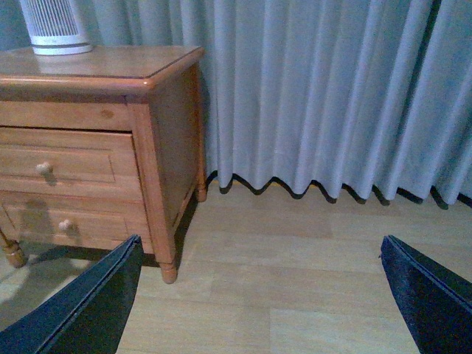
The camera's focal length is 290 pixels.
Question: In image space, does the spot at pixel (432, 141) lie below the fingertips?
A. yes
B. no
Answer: B

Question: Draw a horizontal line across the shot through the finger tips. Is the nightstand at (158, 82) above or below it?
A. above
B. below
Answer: A

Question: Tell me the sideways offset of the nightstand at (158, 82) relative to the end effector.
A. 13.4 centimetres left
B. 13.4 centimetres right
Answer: A

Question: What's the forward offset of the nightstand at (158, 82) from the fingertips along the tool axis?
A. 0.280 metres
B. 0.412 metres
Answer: B

